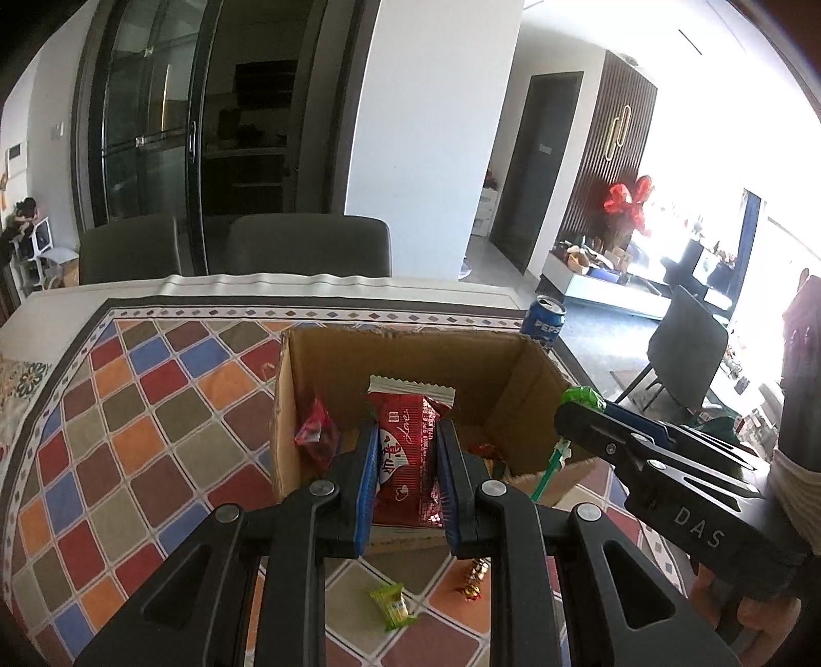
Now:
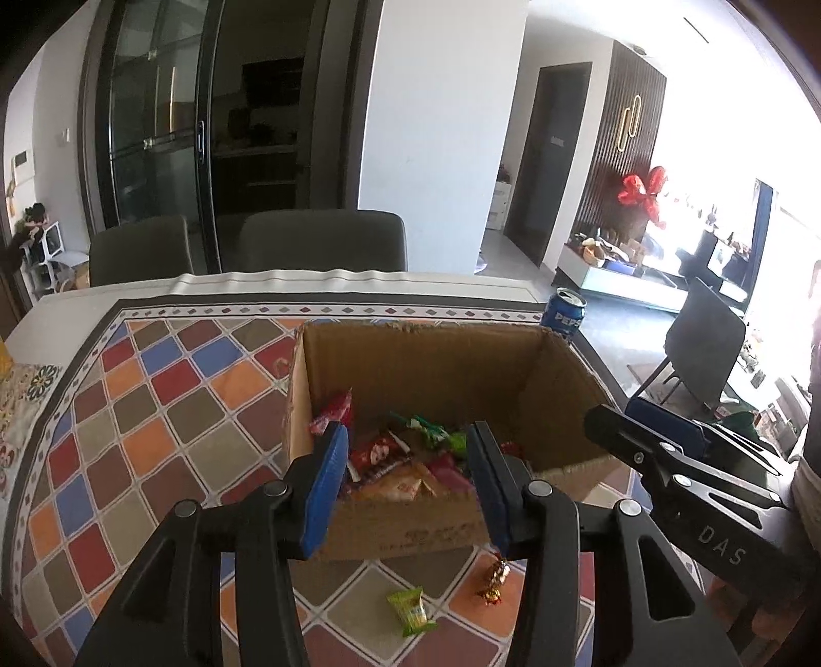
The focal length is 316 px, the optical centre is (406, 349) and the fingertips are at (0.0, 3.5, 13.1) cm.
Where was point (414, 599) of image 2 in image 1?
[396, 595]
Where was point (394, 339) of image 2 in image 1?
[376, 344]
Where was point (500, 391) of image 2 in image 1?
[478, 396]
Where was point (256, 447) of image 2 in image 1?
[243, 446]
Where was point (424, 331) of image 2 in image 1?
[406, 336]
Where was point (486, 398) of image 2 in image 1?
[464, 402]
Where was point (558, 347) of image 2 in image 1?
[536, 353]
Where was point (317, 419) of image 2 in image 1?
[305, 421]
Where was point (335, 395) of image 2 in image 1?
[318, 397]
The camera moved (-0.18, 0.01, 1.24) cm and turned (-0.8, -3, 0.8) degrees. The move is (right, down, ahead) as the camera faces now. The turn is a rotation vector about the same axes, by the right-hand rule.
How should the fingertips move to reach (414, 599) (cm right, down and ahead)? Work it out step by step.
Same point in image 1: (396, 595)
Lens distortion: too large to triangulate
Estimated depth: about 20.1 cm
Right of the camera: about 0.7 cm
Down from the camera: about 20.8 cm
From the fingertips = (right, down, depth) - fingertips = (0.7, 20.8, 20.1) - (0.0, 3.5, 13.1) = (0.7, 17.3, 7.0) cm
Between the fingers? no
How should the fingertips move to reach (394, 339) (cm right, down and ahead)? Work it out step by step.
Same point in image 1: (376, 344)
Lens distortion: small
Corrected for the turn = (376, 344) rotated by (0.8, 3, -0.8) degrees = (393, 340)
Shift in x = 393 - 394 = -1 px, too small to triangulate
Estimated depth: about 25.6 cm
Right of the camera = (x - centre x) * depth / focal length = (394 - 406) * 25.6 / 316 = -1.0 cm
Down from the camera = (y - centre y) * depth / focal length = (339 - 349) * 25.6 / 316 = -0.8 cm
From the fingertips = (right, down, depth) - fingertips = (-1.0, -0.8, 25.6) - (0.0, 3.5, 13.1) = (-1.0, -4.3, 12.5) cm
Between the fingers? no
